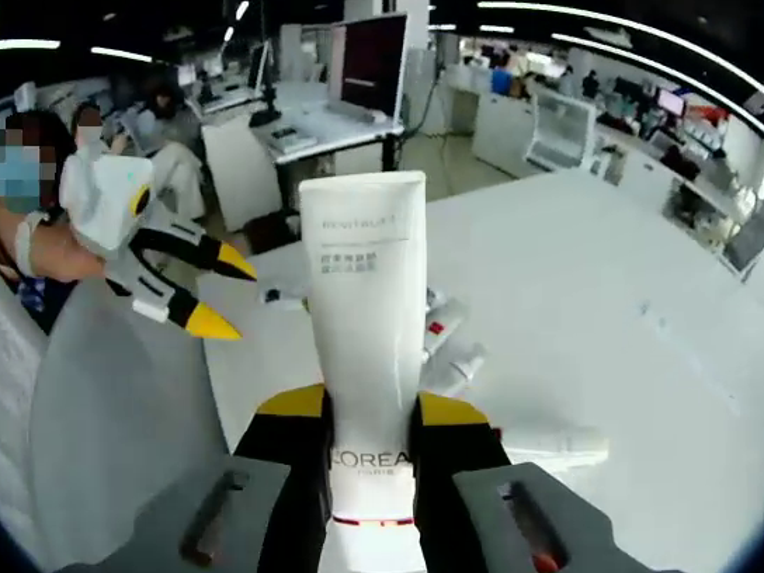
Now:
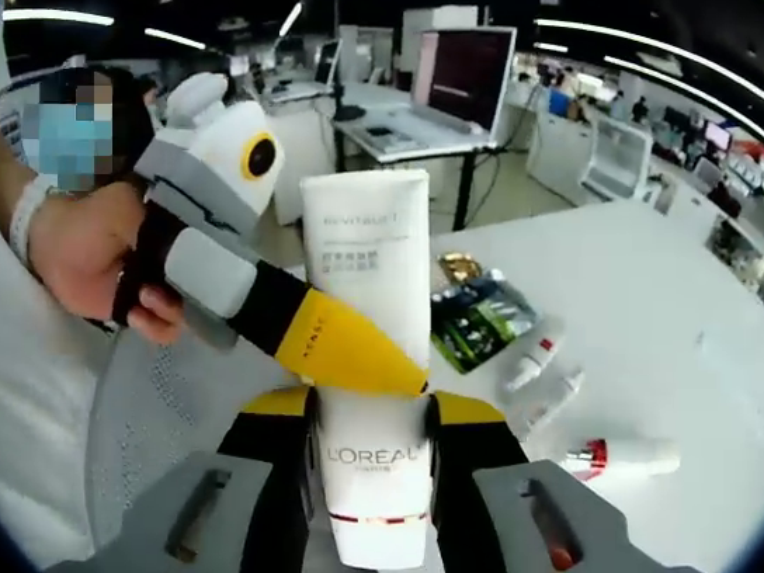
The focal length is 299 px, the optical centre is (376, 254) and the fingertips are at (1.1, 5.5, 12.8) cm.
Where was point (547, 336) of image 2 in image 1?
[440, 319]
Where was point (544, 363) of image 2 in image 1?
[432, 348]
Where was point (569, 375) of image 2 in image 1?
[462, 360]
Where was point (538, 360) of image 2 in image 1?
[426, 345]
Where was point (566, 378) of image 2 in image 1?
[457, 363]
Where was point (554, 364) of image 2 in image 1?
[447, 349]
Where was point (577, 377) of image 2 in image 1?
[473, 361]
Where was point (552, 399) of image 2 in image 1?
[443, 387]
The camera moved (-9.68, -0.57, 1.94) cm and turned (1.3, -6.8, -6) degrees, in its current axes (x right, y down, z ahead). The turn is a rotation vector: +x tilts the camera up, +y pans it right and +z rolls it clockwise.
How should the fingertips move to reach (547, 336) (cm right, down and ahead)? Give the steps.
Match in image 1: (440, 319)
Lens distortion: too large to triangulate
Depth by eye ≈ 28.7 cm
Right of the camera ≈ 19.2 cm
Down from the camera ≈ 9.1 cm
From the fingertips = (right, down, depth) - fingertips = (19.2, 9.1, 28.7) - (1.1, 5.5, 12.8) = (18.1, 3.6, 15.9) cm
Between the fingers? no
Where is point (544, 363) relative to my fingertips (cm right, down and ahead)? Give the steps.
Match in image 1: (432, 348)
Lens distortion: too large to triangulate
Depth by eye ≈ 26.0 cm
Right of the camera ≈ 17.4 cm
Down from the camera ≈ 11.2 cm
From the fingertips = (right, down, depth) - fingertips = (17.4, 11.2, 26.0) - (1.1, 5.5, 12.8) = (16.3, 5.7, 13.2) cm
Between the fingers? no
